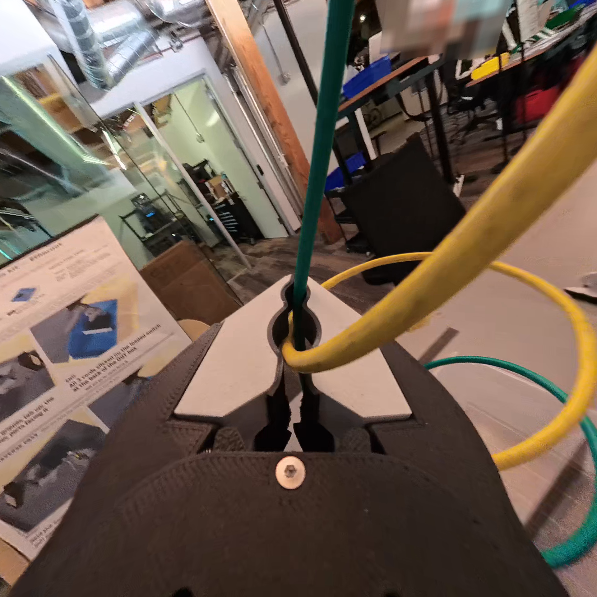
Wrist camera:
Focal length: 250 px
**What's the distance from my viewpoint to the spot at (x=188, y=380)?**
Around 7.4 cm

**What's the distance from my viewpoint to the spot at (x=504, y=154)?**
Around 253.6 cm

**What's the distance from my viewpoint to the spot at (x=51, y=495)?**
Around 29.2 cm

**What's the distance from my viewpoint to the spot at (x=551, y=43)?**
Around 253.7 cm

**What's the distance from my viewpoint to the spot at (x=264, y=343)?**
Around 8.7 cm

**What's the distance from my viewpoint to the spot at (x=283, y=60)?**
Around 415.5 cm

